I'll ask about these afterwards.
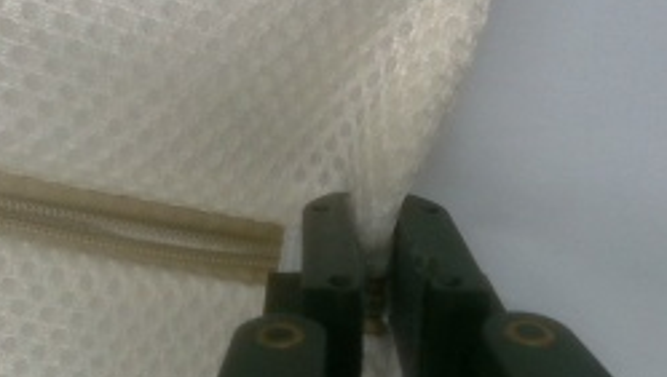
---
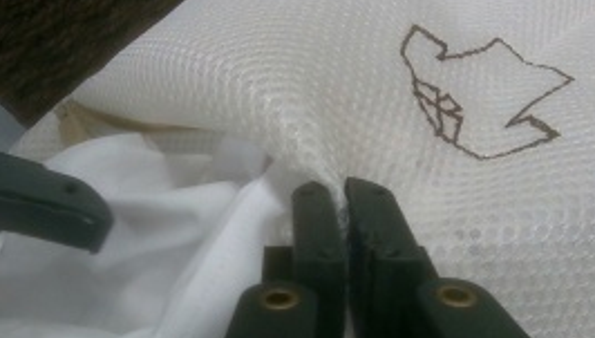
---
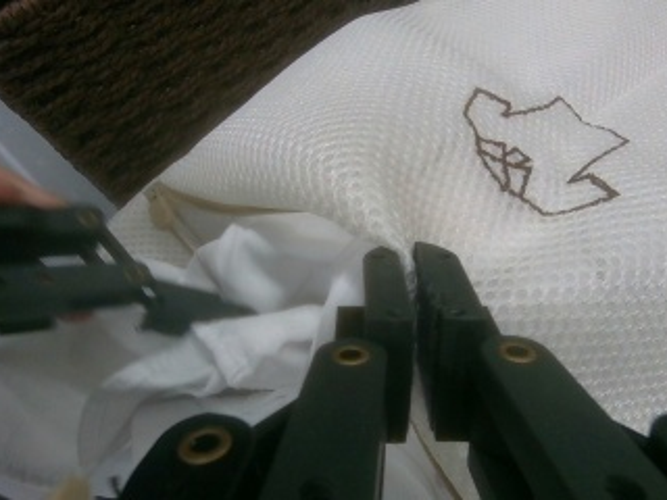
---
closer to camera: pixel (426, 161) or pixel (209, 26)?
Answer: pixel (426, 161)
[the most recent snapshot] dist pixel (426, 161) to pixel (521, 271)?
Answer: around 5.4 centimetres
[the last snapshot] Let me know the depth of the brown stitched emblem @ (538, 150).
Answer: around 18.1 centimetres
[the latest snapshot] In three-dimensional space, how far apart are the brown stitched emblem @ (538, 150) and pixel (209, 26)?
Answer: around 15.6 centimetres
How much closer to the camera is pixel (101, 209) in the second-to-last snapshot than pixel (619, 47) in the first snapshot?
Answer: 2.3 centimetres
